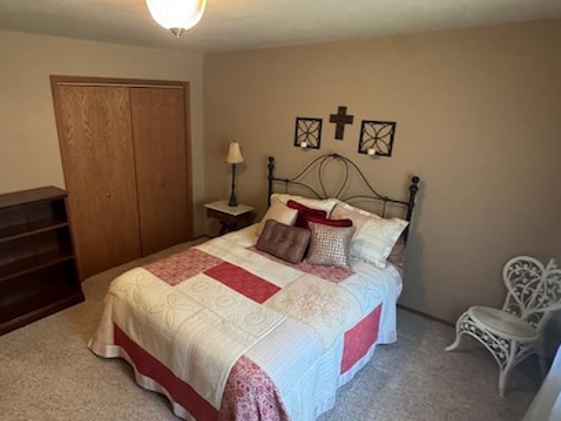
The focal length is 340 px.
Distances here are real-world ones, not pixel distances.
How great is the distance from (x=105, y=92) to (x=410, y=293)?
3368mm

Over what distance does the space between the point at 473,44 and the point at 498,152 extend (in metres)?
0.76

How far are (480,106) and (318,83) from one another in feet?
4.17

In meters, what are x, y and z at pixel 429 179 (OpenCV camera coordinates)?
(1.13, -0.24, 2.92)

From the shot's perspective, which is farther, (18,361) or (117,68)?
(117,68)

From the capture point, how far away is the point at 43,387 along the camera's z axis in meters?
2.00

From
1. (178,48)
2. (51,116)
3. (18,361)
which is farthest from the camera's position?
(178,48)

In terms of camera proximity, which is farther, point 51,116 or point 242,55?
point 242,55

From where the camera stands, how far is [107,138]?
3187 mm

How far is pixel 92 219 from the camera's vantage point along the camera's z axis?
10.6ft

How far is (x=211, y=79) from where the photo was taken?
3903 mm

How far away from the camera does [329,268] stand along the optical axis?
2.60 m

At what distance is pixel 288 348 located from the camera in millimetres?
1758

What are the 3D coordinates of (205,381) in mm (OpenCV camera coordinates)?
(-396, 873, 1702)

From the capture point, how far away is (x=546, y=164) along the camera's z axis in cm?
252

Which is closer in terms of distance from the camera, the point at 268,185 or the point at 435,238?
the point at 435,238

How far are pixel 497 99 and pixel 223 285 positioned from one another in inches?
88.1

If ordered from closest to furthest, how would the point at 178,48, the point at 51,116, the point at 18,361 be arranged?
the point at 18,361, the point at 51,116, the point at 178,48

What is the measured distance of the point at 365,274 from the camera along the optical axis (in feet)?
8.38

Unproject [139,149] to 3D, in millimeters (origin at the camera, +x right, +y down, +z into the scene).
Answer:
(-1542, -658, 3505)

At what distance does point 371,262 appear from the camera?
2713mm

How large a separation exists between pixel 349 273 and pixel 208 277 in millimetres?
1013

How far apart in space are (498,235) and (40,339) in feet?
11.5
